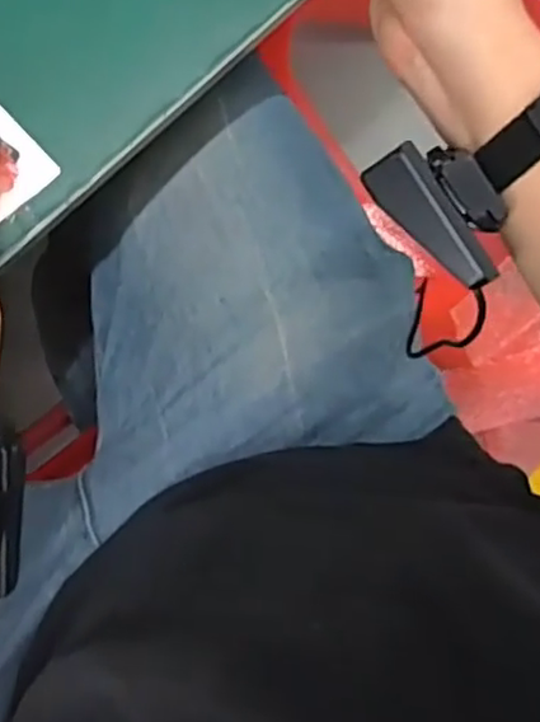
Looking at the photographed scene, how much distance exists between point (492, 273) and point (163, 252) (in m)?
0.220

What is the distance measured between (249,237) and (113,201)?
0.094 metres

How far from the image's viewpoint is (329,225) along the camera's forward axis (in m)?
0.485

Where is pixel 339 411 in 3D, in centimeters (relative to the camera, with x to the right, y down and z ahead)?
(3.9, 2.7, 46.6)

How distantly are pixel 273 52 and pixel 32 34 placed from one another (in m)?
0.740

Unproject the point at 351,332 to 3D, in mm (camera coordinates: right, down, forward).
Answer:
(46, -19, 461)

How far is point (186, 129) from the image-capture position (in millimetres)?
481

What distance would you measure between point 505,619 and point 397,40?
0.241m

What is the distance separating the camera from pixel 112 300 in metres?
0.511

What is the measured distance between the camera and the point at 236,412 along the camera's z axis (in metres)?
0.471

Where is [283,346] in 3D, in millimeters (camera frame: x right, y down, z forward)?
(7, -10, 463)

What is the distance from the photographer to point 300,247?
471 millimetres

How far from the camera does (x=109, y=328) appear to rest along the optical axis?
51.6 cm

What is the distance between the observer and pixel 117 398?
523mm

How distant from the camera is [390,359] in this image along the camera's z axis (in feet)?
1.558

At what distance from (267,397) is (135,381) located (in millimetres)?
100

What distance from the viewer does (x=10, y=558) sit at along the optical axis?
14.26 inches
